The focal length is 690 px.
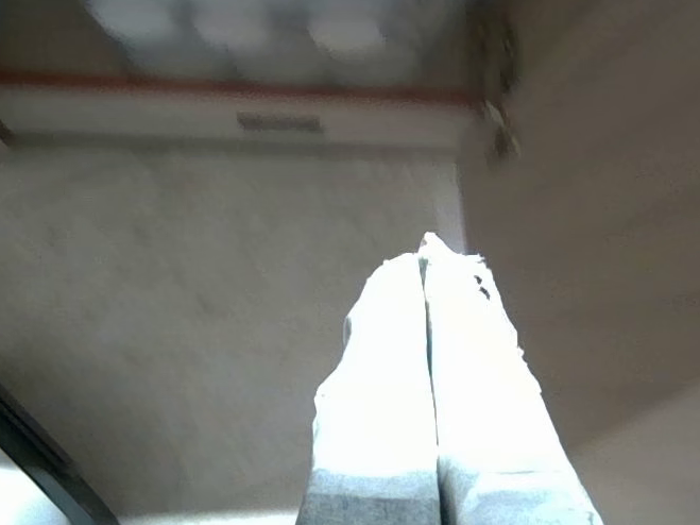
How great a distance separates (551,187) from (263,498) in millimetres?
397

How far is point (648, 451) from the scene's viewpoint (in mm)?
341

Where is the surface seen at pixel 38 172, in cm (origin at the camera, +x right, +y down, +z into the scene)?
(-29.8, -8.5, 66.6)

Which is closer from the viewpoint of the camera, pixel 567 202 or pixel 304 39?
pixel 567 202

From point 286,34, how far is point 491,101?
16.7 centimetres

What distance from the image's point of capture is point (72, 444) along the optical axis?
629mm

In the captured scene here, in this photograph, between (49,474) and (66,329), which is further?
(66,329)

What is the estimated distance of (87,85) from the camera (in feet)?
1.879

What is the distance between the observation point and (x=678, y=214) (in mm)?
310

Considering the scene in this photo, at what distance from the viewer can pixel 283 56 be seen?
0.562 meters

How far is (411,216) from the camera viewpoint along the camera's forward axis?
2.317 ft

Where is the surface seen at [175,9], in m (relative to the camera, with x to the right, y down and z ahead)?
(-0.123, -0.178, 0.496)

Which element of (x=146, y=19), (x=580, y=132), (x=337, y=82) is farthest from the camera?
(x=337, y=82)

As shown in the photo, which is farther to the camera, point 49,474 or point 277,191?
point 277,191

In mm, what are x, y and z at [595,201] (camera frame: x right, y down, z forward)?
(141, -35, 391)

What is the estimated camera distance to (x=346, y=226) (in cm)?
69.5

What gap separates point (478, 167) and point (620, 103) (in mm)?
248

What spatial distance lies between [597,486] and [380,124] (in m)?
0.355

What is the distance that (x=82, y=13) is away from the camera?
58.6cm

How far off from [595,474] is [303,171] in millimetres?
419

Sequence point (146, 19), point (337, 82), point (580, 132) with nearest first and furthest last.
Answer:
point (580, 132)
point (146, 19)
point (337, 82)

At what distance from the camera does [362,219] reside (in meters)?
0.699

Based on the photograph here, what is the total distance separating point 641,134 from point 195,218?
45.0 centimetres
